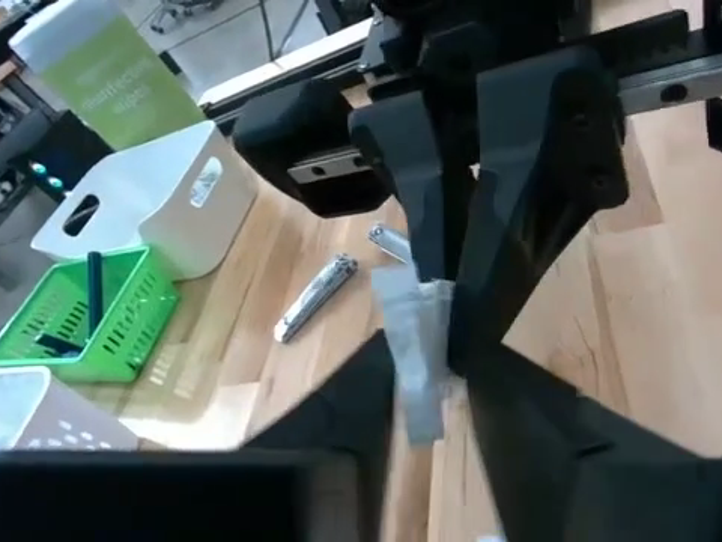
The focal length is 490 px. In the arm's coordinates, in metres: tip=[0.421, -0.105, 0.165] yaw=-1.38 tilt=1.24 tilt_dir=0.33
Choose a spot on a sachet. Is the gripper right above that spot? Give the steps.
Sachet: pixel (418, 354)
Where the gripper would land: (431, 360)
Gap right in the picture: about 0.000 m
Gap up in the picture: about -0.006 m
Picture right, in the arm's axes = (cos(yaw), sin(yaw)) = (cos(-1.38), sin(-1.38)) = (0.190, -0.982)
Picture up, in the arm's axes = (-sin(yaw), cos(yaw)) = (0.982, 0.190)
Move = gap right * picture right + gap up * picture up = 0.000 * (0.190, -0.982) + (-0.006) * (0.982, 0.190) = (-0.006, -0.001) m
New position = tip + move = (0.421, -0.105) + (-0.006, -0.001) = (0.415, -0.106) m
Distance to move = sqrt((-0.006)^2 + (-0.001)^2) = 0.006 m
Lined up (within 0.02 m)? 0.006 < 0.02, so yes
